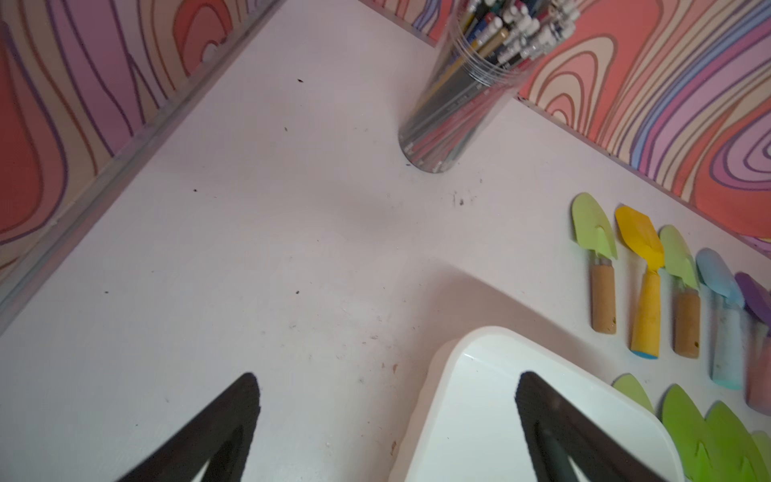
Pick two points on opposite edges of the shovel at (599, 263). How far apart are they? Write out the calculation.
Real span ≈ 18.2 cm
Edges: (587, 193), (612, 333)
Apparent span = √((612 - 587)² + (333 - 193)²) = 142 px
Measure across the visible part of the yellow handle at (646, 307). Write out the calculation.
Real span ≈ 10.6 cm
Edges: (644, 357), (649, 271)
Apparent span = √((649 - 644)² + (357 - 271)²) = 86 px
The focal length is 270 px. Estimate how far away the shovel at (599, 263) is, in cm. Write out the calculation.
Distance = focal length × real span / apparent span = 270 × 18.2 / 142 = 34.6 cm
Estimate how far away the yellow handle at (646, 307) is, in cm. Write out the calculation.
Distance = focal length × real span / apparent span = 270 × 10.6 / 86 = 33.3 cm
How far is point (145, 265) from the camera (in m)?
0.239
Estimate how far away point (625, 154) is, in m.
0.462
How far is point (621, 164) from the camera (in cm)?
44.0
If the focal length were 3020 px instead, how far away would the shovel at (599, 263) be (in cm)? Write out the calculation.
Distance = focal length × real span / apparent span = 3020 × 18.2 / 142 = 387.1 cm
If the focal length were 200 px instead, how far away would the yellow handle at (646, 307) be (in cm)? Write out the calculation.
Distance = focal length × real span / apparent span = 200 × 10.6 / 86 = 24.7 cm
